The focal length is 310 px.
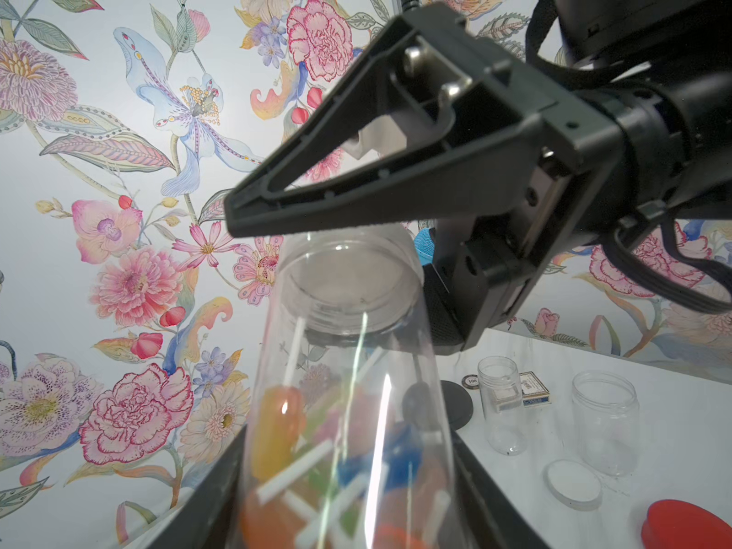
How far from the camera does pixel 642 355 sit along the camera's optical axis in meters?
0.637

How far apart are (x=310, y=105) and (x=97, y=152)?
39.1cm

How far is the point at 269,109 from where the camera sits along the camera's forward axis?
0.590 meters

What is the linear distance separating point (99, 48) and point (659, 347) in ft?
3.475

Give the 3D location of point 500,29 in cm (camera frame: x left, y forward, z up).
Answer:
(-28.0, 64.9, 47.9)

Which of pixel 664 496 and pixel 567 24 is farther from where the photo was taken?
pixel 664 496

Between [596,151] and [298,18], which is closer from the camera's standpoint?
[596,151]

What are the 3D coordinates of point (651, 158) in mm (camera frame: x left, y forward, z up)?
(-92, 104, 35)

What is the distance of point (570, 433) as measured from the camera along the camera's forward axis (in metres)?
0.469

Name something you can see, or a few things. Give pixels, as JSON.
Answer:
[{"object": "clear lid", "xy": [573, 482]}, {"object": "jar", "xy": [341, 380]}]

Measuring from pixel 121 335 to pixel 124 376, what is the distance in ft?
0.200

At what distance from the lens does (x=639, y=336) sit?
2.075ft

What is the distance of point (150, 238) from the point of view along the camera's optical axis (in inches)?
18.71

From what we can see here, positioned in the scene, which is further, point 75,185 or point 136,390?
point 136,390

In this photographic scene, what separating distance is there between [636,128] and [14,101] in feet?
2.095

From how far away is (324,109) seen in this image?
84mm

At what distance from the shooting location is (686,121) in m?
0.103

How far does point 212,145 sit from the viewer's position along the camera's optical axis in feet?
1.733
